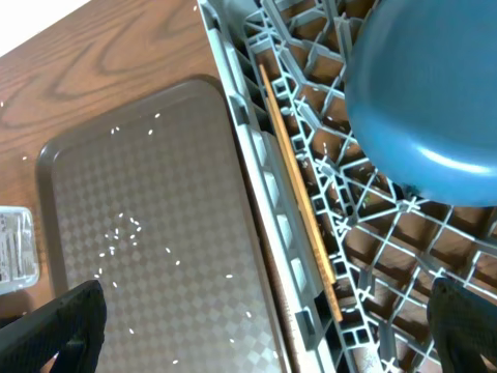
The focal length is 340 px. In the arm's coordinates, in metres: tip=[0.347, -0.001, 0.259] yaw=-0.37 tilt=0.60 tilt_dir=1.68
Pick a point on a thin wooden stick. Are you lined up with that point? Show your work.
Thin wooden stick: pixel (319, 250)
Going straight down, the gripper lands at: (348, 243)
Gap right in the image ~ -0.025 m
Gap up in the image ~ -0.004 m
Image right, in the arm's axes = (cos(yaw), sin(yaw)) = (cos(-0.37), sin(-0.37)) = (0.932, -0.362)
Image up, in the arm's axes = (-sin(yaw), cos(yaw)) = (0.362, 0.932)
Move = gap right * image right + gap up * image up = -0.025 * (0.932, -0.362) + (-0.004) * (0.362, 0.932) = (-0.025, 0.005) m
Target = tip + move = (0.347, -0.001) + (-0.025, 0.005) = (0.322, 0.004) m
Distance to move = sqrt((-0.025)**2 + 0.005**2) = 0.025 m
Lined up (within 0.02 m)? 0.025 >= 0.02, so no
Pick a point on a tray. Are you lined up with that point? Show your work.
Tray: pixel (146, 212)
Going straight down, the gripper lands at: (348, 243)
Gap right in the image ~ -0.246 m
Gap up in the image ~ 0.031 m
Image right, in the arm's axes = (cos(yaw), sin(yaw)) = (cos(-0.37), sin(-0.37)) = (0.932, -0.362)
Image up, in the arm's axes = (-sin(yaw), cos(yaw)) = (0.362, 0.932)
Move = gap right * image right + gap up * image up = -0.246 * (0.932, -0.362) + 0.031 * (0.362, 0.932) = (-0.218, 0.118) m
Target = tip + move = (0.347, -0.001) + (-0.218, 0.118) = (0.129, 0.117) m
Distance to move = sqrt((-0.218)**2 + 0.118**2) = 0.248 m
Lined up (within 0.02 m)? 0.248 >= 0.02, so no
